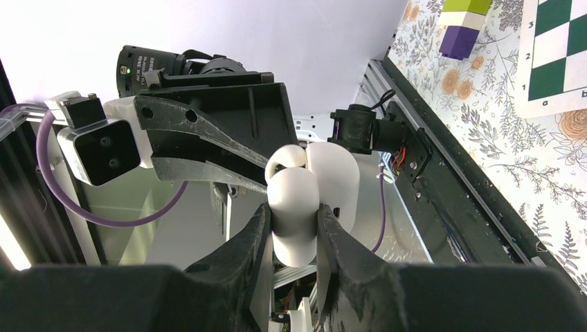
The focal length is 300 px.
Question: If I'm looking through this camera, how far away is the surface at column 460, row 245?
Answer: 415 millimeters.

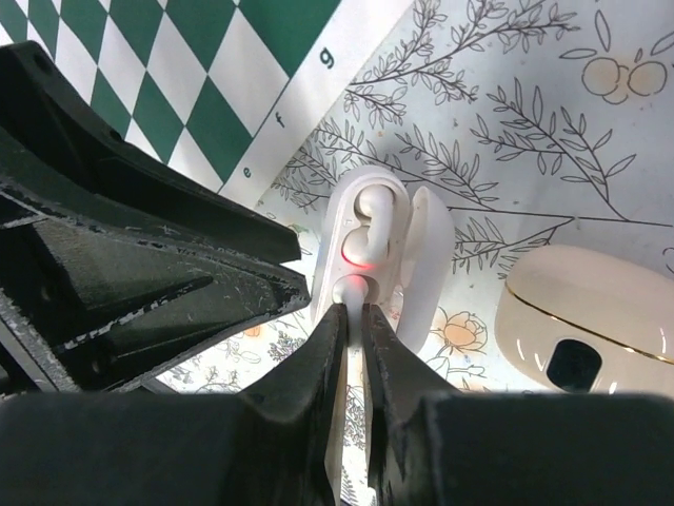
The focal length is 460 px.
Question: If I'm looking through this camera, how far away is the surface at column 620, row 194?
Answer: 121 millimeters.

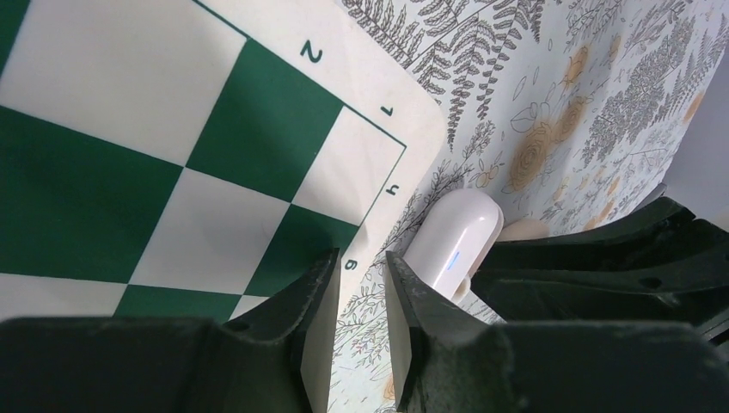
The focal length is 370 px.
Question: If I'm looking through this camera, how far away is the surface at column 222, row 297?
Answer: 125 millimeters.

